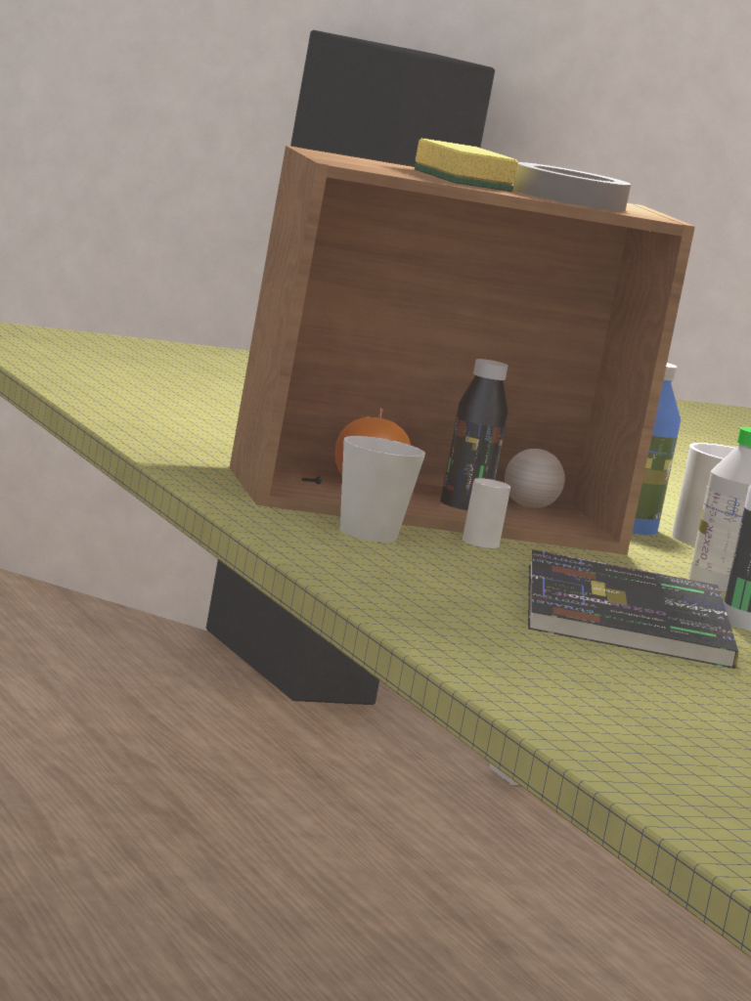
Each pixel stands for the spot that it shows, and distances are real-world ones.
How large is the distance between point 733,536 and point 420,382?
0.353 m

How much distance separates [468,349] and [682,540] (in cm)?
27.5

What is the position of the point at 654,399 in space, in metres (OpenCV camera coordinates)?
(0.252, -0.091, 2.391)

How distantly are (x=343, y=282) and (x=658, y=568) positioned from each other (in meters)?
0.396

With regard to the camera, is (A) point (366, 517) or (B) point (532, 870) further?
(B) point (532, 870)

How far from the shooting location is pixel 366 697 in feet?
16.696

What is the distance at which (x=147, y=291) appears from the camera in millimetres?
5407

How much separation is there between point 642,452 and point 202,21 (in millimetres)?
3090

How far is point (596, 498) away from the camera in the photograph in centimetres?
249.2

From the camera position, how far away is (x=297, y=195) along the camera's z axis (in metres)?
2.340

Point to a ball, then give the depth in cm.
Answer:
(535, 478), 247.1 cm

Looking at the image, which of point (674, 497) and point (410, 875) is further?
point (410, 875)

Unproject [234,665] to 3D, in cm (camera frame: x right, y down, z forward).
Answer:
(-27.8, 32.4, 520.4)

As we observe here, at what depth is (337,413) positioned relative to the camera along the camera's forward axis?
2491mm

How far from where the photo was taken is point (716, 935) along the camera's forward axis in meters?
4.151

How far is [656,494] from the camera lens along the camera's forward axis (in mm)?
2526

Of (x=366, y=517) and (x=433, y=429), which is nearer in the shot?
(x=366, y=517)

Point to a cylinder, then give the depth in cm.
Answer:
(486, 513), 232.6 cm

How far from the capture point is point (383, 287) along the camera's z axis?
247.2 centimetres
